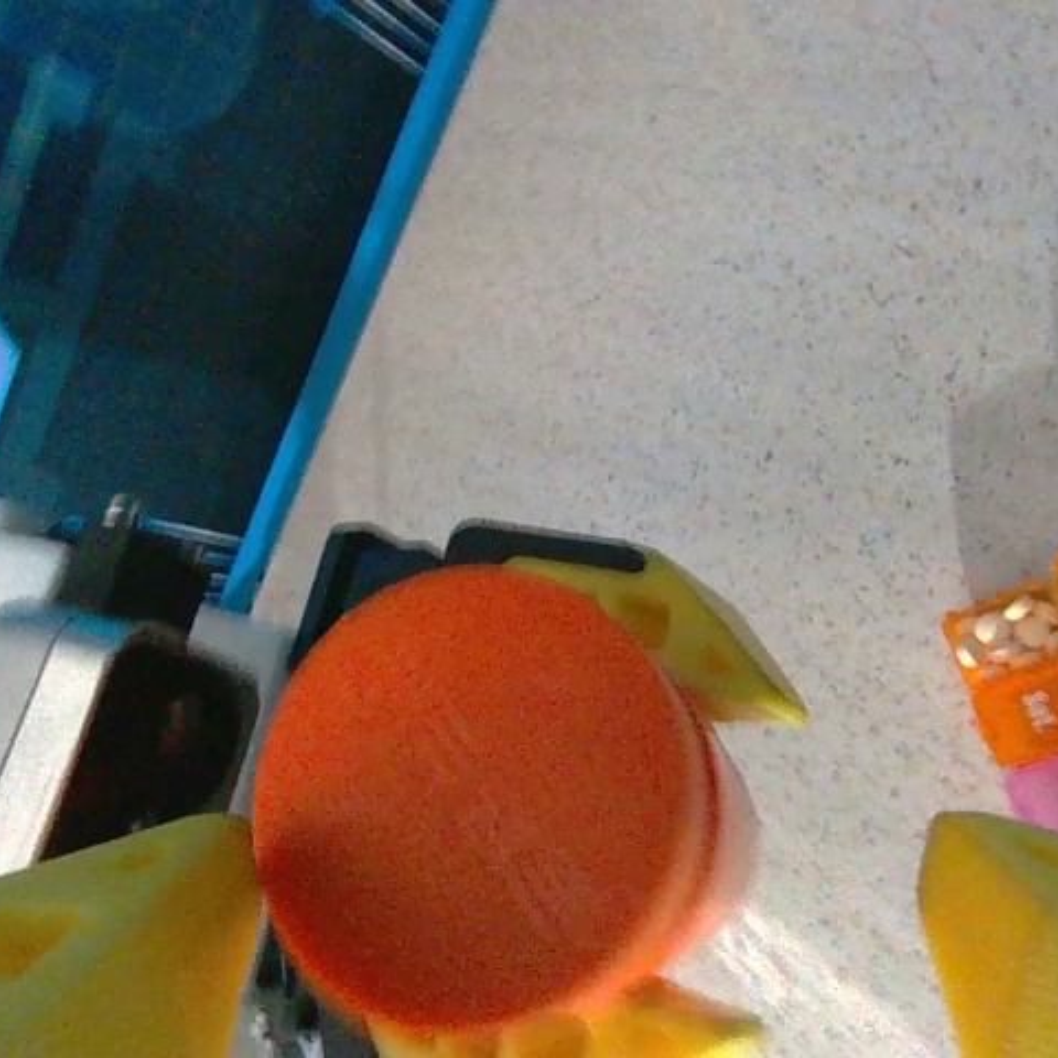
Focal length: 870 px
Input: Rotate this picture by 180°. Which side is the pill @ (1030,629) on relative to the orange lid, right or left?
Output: Left.
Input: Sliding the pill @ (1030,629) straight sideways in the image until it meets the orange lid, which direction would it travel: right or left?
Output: Left.
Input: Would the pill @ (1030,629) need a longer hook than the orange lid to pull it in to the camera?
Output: Yes.
